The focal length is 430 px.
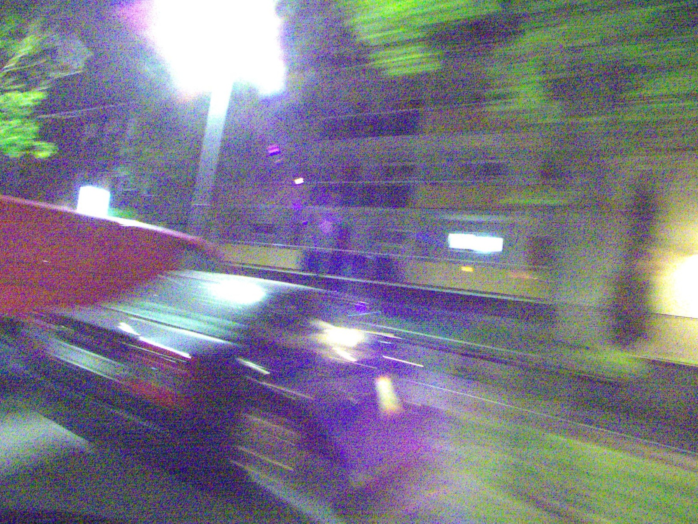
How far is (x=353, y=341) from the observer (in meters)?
4.17

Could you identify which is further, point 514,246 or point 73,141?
point 73,141

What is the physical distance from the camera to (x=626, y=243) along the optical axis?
1105 centimetres

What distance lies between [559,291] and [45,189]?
32.5 meters

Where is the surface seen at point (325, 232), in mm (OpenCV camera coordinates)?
(-1114, -1288, 19627)

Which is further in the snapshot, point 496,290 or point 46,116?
point 496,290

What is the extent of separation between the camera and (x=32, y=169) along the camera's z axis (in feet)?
112

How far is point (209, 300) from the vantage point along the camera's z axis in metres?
3.21

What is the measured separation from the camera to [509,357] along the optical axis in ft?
29.9

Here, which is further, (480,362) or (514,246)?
(514,246)

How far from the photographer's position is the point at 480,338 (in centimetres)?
1036

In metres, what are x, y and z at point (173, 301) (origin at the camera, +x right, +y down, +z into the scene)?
(-1.38, 0.30, 3.30)

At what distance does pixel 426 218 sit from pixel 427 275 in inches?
97.6

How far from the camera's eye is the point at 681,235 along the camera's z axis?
1178 centimetres

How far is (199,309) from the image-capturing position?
3136 millimetres

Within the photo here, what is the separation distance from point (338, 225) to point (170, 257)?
14318 millimetres

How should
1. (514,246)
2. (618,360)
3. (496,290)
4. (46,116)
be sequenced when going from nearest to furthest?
(46,116), (618,360), (496,290), (514,246)

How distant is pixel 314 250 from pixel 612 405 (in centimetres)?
1368

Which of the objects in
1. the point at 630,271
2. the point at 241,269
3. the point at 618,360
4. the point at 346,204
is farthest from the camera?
the point at 241,269

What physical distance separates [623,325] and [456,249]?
276 inches

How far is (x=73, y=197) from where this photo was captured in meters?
25.5

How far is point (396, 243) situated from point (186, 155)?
29.6ft

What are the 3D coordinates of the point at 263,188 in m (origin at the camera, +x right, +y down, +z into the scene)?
(-4.03, -3.30, 19.97)
